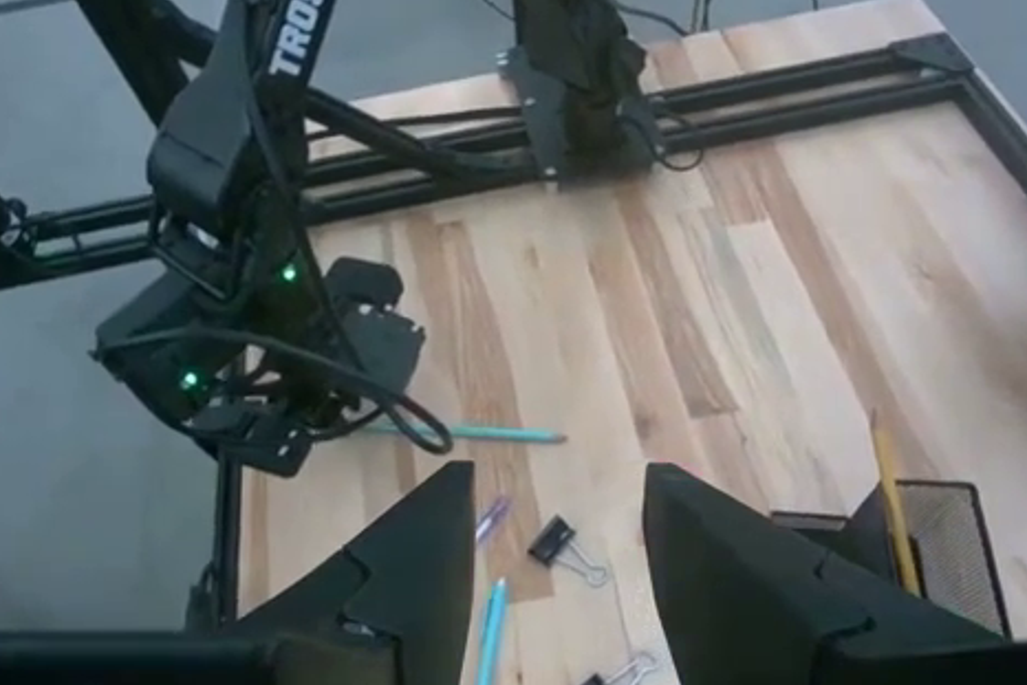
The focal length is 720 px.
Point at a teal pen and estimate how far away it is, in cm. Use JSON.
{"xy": [499, 591], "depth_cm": 50.9}
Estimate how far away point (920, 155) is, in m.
0.681
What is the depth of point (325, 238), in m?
0.713
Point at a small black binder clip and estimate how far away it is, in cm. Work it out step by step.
Location: (552, 540)
Endpoints: (540, 532), (603, 584)
Span in pixels = sqrt((603 - 540)^2 + (584 - 532)^2) = 82 px
Physical span: about 5.7 cm
Distance from the camera = focal length * physical span / span in pixels = 720 * 5.7 / 82 = 50.0 cm
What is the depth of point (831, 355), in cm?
58.0
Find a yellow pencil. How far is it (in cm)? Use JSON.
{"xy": [895, 516], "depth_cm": 41.6}
